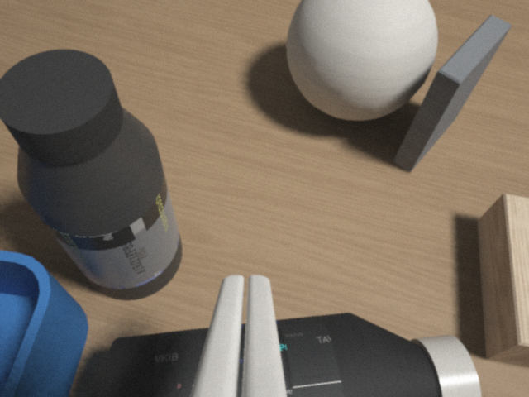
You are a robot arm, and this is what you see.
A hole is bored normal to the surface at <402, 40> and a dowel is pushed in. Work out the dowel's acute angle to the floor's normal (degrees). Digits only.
50
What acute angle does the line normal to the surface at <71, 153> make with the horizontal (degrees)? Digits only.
0
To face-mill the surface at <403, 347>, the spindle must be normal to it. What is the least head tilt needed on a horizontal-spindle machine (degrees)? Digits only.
47
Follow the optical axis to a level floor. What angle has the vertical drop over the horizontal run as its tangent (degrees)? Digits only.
59
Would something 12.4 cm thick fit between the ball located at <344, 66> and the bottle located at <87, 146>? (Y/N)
N
